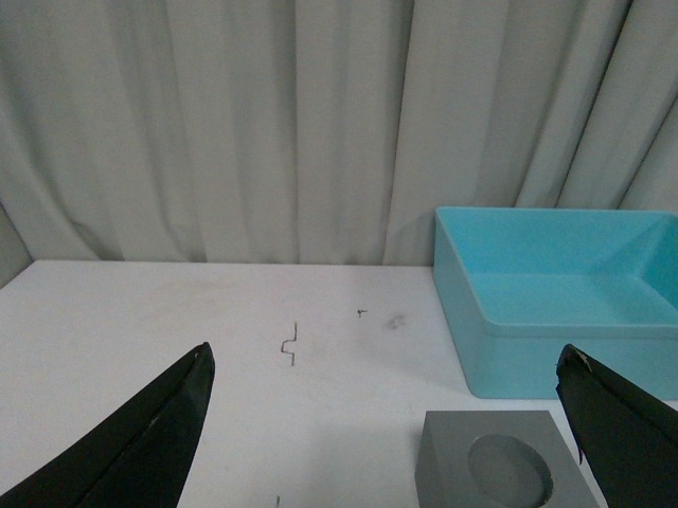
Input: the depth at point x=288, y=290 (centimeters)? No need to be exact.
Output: Around 56 cm.
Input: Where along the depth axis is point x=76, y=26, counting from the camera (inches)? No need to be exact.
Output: Around 17 in.
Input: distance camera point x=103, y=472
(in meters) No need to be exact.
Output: Around 0.06 m.
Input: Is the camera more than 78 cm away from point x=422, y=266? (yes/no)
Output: No.
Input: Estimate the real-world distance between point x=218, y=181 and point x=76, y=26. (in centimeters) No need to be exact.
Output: Around 21 cm.
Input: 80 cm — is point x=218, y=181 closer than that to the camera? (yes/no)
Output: Yes.
